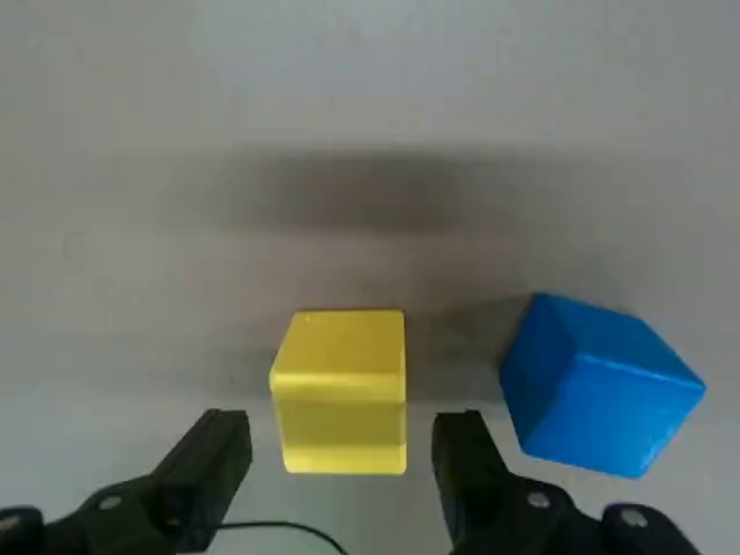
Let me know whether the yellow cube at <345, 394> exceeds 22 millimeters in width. yes
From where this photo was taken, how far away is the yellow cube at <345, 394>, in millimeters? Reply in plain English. The yellow cube at <345, 394> sits 156 millimeters from the camera.
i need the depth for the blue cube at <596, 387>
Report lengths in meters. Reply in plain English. The camera sees the blue cube at <596, 387> at a depth of 0.153 meters.
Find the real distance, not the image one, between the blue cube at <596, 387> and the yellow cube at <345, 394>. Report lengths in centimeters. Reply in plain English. The real-world distance between the blue cube at <596, 387> and the yellow cube at <345, 394> is approximately 8.6 centimeters.
